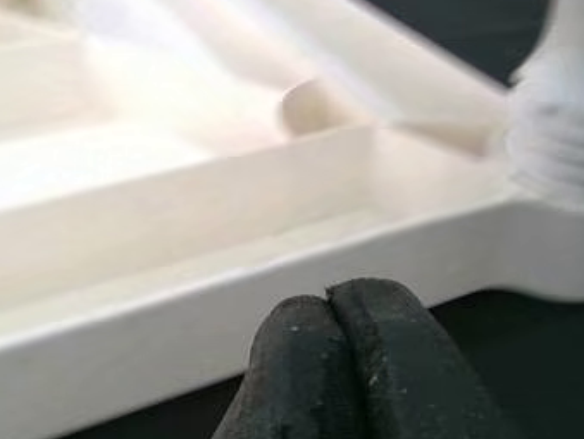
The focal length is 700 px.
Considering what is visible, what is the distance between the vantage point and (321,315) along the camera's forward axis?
8.2 cm

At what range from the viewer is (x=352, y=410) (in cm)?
6.7

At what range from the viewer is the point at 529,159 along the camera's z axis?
216 millimetres

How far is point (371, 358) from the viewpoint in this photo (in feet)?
0.242

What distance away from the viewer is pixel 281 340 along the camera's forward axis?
2.99 inches

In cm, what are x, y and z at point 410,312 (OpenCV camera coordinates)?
(1.4, 1.1, 8.2)

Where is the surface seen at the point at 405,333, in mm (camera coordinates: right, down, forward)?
(12, 12, 77)

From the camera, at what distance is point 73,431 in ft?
0.576

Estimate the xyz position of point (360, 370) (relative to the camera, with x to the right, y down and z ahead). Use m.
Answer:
(0.007, 0.016, 0.074)

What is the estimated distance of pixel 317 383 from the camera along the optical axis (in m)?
0.068

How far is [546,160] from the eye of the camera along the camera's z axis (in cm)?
21.3

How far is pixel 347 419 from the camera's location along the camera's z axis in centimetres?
6.6
